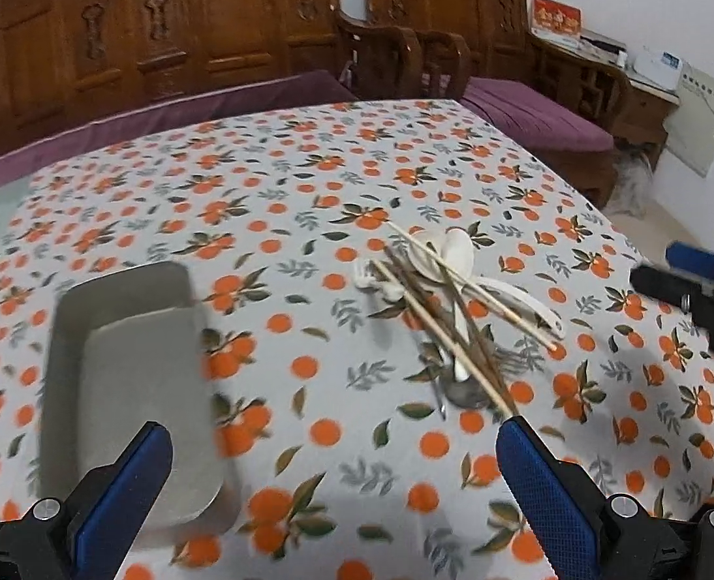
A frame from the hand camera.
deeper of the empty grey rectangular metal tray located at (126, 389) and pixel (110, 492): the empty grey rectangular metal tray located at (126, 389)
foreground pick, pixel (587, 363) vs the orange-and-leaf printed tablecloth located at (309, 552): the orange-and-leaf printed tablecloth located at (309, 552)
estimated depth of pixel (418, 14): 120.5 centimeters
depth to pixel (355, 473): 24.6 centimeters
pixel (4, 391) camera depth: 25.2 centimeters
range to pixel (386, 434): 26.7 centimeters
